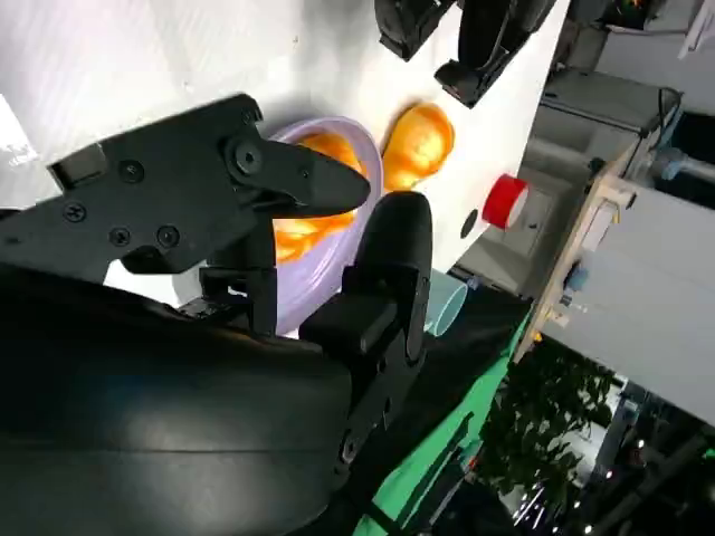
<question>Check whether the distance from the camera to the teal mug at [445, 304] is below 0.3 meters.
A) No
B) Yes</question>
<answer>A)</answer>
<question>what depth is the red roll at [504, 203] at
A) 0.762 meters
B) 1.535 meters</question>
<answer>A)</answer>
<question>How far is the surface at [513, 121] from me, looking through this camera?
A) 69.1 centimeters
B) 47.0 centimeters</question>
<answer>A)</answer>
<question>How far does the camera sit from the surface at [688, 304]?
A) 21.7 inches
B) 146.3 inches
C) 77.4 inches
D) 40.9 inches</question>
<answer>C)</answer>
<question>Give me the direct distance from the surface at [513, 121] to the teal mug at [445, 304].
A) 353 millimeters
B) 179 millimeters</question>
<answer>A)</answer>
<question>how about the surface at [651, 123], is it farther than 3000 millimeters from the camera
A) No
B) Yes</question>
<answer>A)</answer>
